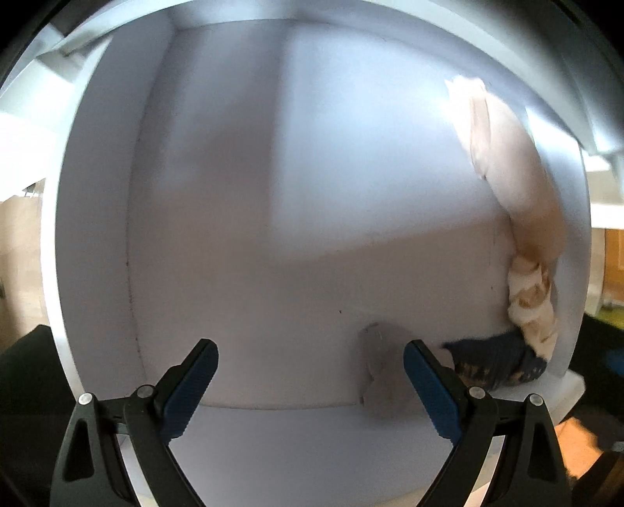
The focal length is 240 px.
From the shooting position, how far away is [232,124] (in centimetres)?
14.8

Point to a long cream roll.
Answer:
[514,171]

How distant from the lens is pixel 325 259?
0.162 meters

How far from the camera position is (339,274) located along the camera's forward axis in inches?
6.45

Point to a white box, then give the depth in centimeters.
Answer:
[272, 195], 15.5 centimeters

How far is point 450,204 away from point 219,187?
0.600 ft

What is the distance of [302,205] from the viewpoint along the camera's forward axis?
6.21 inches

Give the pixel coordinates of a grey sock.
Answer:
(384,370)

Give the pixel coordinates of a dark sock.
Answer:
(495, 360)

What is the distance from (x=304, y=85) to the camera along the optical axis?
6.01 inches

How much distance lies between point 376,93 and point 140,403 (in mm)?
253

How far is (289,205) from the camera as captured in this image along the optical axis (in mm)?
157

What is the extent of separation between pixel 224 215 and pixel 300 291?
2.91 inches

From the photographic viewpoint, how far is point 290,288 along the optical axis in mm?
162

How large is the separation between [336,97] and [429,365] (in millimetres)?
195

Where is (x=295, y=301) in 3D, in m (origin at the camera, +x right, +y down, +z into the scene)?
(-0.010, 0.020, 0.164)

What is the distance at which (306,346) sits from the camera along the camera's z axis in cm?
16.7

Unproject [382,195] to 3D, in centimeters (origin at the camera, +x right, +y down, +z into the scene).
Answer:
(5.3, -5.5, 16.5)
